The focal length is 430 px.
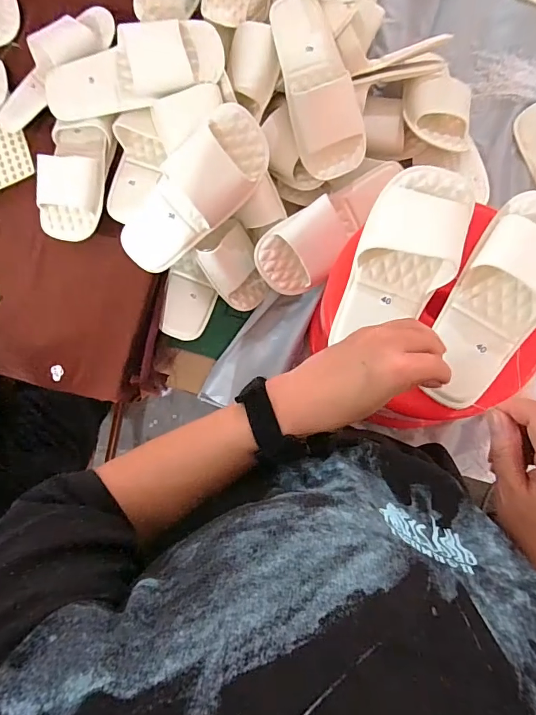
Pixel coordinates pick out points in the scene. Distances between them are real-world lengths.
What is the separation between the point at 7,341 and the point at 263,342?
0.404 meters

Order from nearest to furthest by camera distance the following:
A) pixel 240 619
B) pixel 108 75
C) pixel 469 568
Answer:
1. pixel 240 619
2. pixel 469 568
3. pixel 108 75

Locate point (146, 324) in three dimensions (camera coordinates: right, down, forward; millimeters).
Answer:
(-193, -53, 699)

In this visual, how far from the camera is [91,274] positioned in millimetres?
679

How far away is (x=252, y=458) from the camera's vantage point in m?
0.328

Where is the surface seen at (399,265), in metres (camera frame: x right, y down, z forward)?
(0.144, -0.100, 0.469)

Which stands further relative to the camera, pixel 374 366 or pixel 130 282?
pixel 130 282

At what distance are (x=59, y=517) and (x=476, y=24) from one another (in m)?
0.960

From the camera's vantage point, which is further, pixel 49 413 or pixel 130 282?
pixel 49 413

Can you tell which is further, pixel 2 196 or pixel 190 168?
pixel 2 196

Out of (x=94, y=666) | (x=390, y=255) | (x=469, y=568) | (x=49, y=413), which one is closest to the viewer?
(x=94, y=666)

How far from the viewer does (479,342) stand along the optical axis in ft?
1.469

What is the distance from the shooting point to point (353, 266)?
0.477m

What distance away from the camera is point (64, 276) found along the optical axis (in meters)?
0.677

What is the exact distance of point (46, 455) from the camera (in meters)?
0.921

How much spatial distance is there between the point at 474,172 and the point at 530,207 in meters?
0.266

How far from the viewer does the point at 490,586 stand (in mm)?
227

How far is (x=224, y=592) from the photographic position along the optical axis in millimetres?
185

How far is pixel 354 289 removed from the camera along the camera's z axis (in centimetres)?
47.6

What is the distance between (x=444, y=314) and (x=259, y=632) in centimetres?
38.3

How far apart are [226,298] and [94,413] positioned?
48.1 cm

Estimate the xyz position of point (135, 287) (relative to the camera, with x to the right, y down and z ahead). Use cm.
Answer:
(-20.6, -10.9, 68.4)

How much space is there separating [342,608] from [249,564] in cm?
4.6
